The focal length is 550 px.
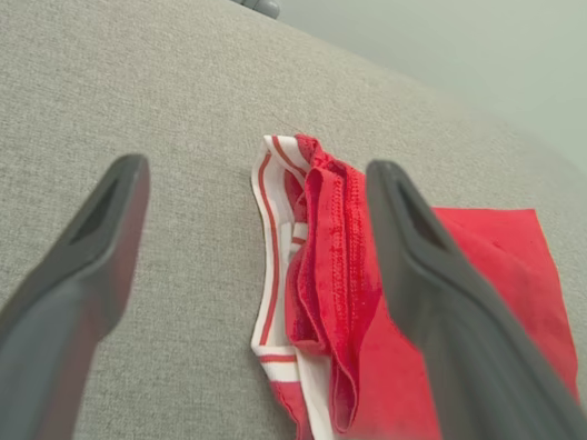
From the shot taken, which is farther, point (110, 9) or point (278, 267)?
point (110, 9)

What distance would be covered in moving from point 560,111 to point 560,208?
673mm

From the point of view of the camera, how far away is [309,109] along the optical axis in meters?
0.424

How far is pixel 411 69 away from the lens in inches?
41.11

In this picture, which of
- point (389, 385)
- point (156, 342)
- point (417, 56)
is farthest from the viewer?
point (417, 56)

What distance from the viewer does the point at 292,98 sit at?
0.423m

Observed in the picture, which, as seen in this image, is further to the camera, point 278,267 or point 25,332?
point 278,267

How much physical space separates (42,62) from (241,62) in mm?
166

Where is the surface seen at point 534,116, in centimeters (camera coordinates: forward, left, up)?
(116.8, -50.4, 22.1)

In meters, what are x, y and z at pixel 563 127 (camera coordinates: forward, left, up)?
(1.200, -0.577, 0.202)

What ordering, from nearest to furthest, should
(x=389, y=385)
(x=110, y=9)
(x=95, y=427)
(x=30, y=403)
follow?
(x=30, y=403) → (x=95, y=427) → (x=389, y=385) → (x=110, y=9)

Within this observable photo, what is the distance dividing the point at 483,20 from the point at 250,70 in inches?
28.48

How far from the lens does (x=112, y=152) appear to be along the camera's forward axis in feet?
0.941

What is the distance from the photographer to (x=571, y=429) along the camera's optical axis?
0.065 metres

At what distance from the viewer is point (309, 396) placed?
0.843ft

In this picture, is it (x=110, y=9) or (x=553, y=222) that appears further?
(x=553, y=222)

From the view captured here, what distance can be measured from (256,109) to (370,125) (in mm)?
124

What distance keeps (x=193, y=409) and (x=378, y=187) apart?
0.178m

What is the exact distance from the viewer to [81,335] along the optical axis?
7.4 cm

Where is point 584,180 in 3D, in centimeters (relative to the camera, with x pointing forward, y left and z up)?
(72.2, -36.9, 5.2)

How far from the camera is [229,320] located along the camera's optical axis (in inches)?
10.74

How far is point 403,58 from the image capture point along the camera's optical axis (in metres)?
1.022

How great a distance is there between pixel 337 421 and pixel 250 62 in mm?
280
